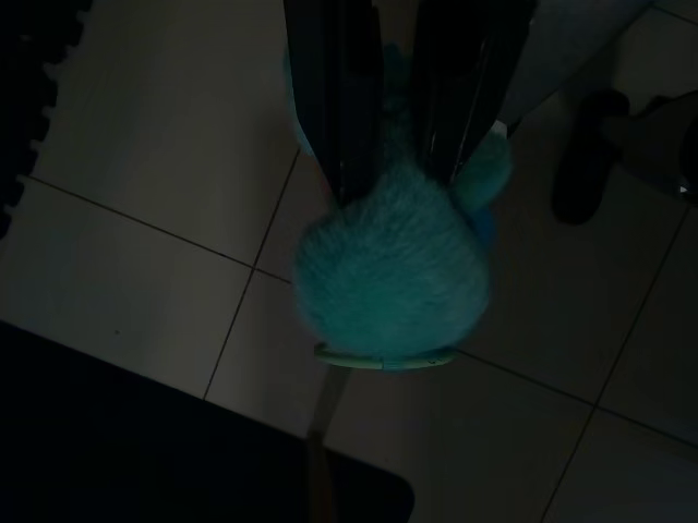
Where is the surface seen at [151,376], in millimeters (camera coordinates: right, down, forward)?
(-344, 185, 740)

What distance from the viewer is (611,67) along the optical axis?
65.1cm

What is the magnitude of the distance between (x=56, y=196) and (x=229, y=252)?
316 mm

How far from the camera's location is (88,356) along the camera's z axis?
0.743m

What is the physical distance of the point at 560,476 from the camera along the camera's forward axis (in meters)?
0.751

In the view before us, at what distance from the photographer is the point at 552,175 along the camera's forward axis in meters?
0.670

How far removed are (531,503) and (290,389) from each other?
475mm

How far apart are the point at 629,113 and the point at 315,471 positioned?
712 mm

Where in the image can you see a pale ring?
(383, 364)

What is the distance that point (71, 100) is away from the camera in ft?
2.269

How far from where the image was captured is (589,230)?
26.76 inches

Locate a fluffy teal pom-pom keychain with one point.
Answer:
(387,272)

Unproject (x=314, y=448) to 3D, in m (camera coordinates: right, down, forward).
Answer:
(-0.053, 0.268, 0.643)

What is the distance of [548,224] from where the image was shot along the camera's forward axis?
68.0cm

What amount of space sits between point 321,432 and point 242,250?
13.34 inches

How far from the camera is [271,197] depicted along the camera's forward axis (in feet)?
2.263
